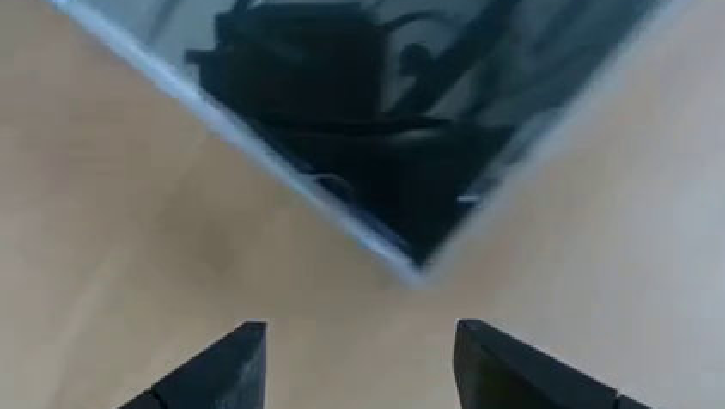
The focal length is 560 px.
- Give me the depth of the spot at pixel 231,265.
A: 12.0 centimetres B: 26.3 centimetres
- A
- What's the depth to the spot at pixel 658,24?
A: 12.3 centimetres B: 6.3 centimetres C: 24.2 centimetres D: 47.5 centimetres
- A
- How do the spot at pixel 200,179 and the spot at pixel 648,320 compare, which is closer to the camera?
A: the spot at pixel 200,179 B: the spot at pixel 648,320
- A
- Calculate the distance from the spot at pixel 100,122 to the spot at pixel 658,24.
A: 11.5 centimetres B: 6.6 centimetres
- A
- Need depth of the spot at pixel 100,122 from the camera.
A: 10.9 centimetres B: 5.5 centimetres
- A
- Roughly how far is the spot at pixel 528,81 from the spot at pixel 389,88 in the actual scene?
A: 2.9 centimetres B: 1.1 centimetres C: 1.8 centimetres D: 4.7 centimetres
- A
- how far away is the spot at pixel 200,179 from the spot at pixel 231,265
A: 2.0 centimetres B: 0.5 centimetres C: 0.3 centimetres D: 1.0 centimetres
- A
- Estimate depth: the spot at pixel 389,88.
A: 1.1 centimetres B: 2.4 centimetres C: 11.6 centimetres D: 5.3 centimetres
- C
